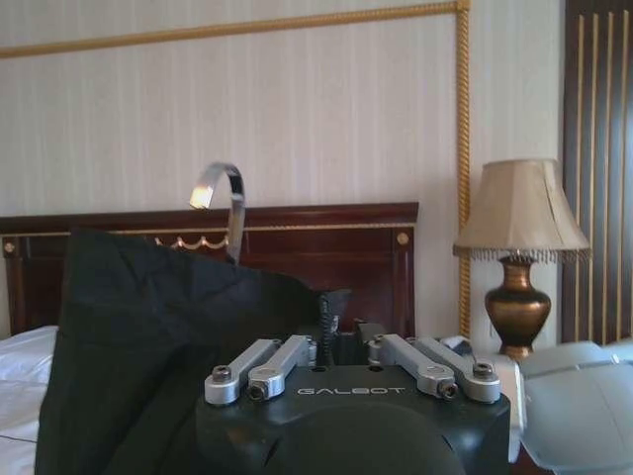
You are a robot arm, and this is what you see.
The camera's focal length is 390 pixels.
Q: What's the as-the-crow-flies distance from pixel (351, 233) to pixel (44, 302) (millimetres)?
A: approximately 1509mm
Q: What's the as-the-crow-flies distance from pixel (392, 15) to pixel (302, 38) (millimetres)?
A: approximately 383mm
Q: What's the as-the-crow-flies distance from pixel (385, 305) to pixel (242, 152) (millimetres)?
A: approximately 901mm
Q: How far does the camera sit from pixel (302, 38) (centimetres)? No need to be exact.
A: approximately 165cm
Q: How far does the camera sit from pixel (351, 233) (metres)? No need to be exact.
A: approximately 1.61m
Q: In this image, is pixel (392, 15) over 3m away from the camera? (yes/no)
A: no
